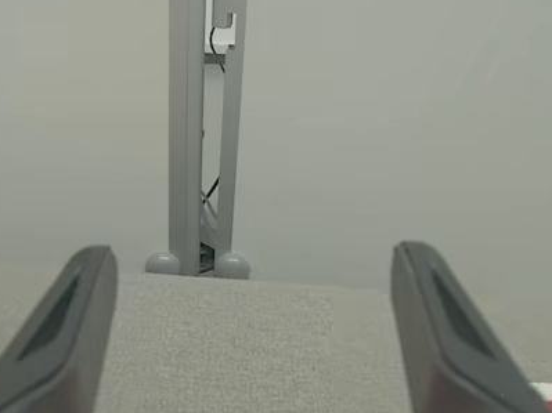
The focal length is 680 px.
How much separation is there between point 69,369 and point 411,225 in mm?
680

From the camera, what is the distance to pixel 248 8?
65.4cm

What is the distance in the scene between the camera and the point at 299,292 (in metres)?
0.444

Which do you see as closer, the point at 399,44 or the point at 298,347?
the point at 298,347

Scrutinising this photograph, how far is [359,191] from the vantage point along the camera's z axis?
2.386 ft

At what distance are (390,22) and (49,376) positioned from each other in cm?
62.7

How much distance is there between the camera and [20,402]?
0.247 feet

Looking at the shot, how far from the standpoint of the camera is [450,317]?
0.290 ft

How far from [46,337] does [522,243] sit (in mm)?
725

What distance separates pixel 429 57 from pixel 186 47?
0.779 feet

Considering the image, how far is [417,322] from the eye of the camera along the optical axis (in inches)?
3.61

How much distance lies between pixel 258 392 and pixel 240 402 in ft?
0.038

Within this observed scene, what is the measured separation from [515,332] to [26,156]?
505 mm

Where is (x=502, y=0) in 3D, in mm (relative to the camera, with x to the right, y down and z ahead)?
(213, -194, 649)

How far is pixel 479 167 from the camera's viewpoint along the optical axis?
71.5cm

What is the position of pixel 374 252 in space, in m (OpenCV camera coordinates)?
(0.107, 0.051, 0.754)

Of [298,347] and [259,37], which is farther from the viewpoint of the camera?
[259,37]

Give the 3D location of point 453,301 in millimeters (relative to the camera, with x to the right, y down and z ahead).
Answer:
(23, 12, 89)

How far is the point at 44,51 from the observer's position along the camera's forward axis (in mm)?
656

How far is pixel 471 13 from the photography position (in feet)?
2.144
